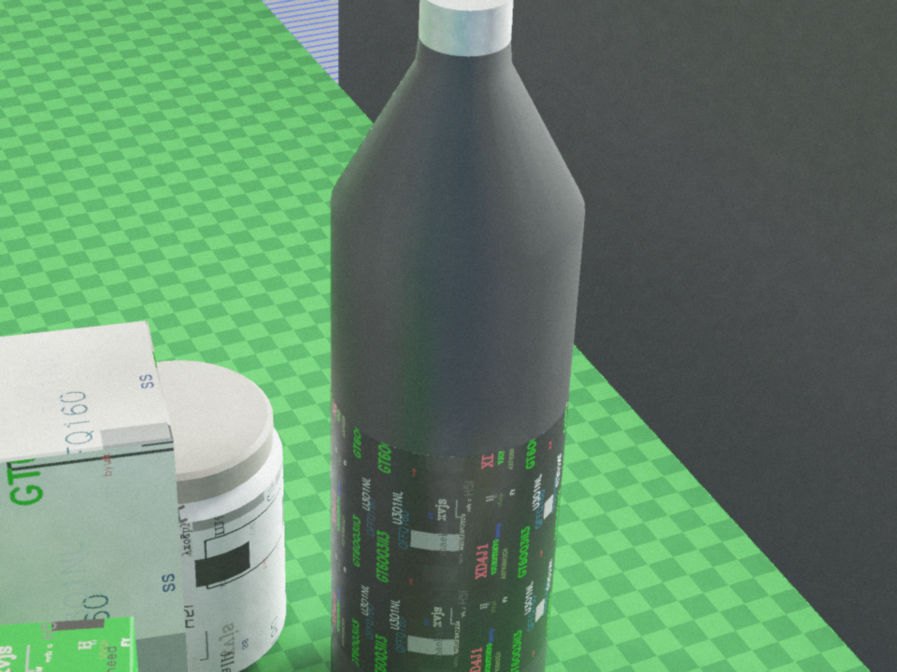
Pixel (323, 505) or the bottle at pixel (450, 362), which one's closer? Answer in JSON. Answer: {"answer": "bottle at pixel (450, 362)"}
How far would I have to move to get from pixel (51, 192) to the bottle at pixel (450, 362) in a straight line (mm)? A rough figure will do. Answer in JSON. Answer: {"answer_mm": 532}
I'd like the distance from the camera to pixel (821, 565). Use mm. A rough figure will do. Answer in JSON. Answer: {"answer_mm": 1130}
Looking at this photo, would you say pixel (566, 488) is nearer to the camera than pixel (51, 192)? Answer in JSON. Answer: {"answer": true}
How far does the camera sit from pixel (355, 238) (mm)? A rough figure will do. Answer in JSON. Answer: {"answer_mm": 626}
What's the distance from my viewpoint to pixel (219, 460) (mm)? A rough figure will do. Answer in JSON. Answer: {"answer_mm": 720}
